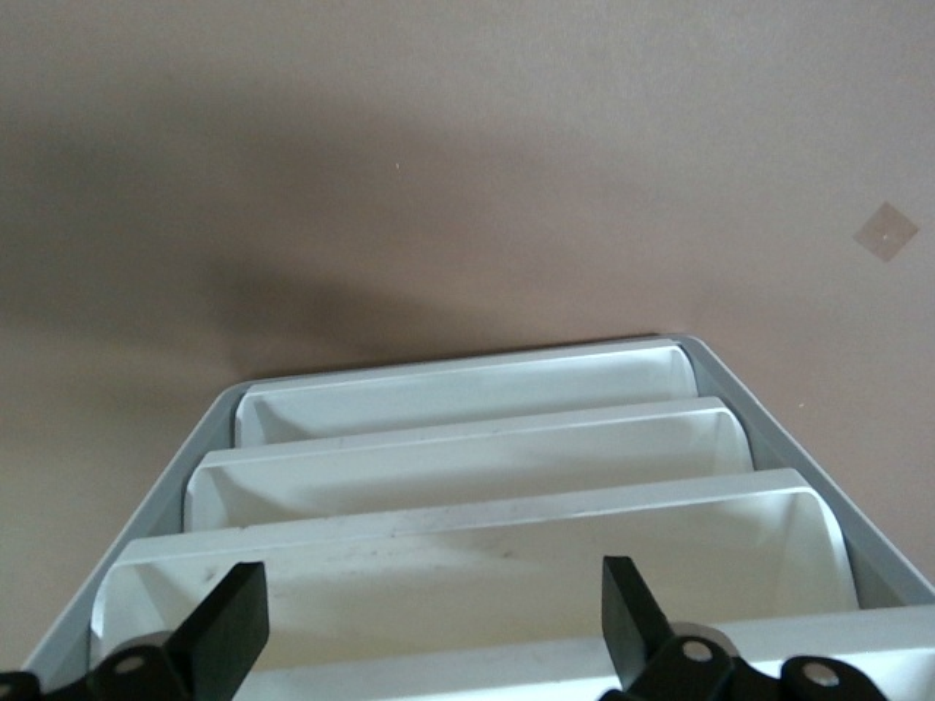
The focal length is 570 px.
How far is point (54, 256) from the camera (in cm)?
30.7
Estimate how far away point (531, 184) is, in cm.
29.7
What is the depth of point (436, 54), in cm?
26.7
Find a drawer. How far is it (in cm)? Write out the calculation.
Location: (468, 579)
Endpoints: (94, 614), (842, 537)
Apparent size = sqrt((842 - 94)**2 + (614 - 537)**2) = 752 px
Physical size ~ 25.6 cm
Depth = focal length * physical size / apparent size = 570 * 25.6 / 752 = 19.4 cm
